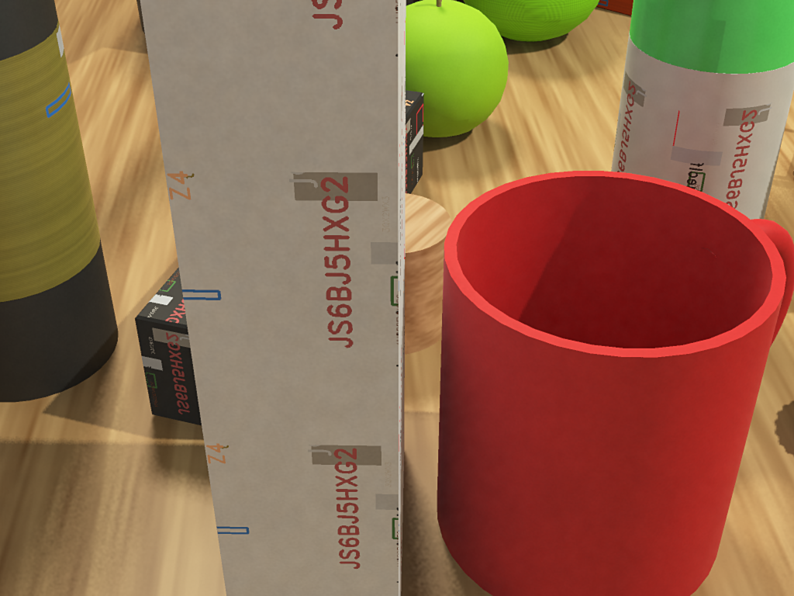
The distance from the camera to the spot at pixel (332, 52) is 16.6 centimetres.
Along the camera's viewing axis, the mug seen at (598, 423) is 23.9 centimetres out.
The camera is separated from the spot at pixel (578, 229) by 30.0 centimetres.
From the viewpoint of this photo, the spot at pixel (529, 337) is 23.3 centimetres away.
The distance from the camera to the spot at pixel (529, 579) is 27.5 centimetres.
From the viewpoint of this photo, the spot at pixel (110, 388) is 35.7 centimetres away.
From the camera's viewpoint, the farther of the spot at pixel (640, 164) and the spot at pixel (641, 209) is the spot at pixel (640, 164).
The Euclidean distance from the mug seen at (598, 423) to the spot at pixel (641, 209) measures 7.8 centimetres.
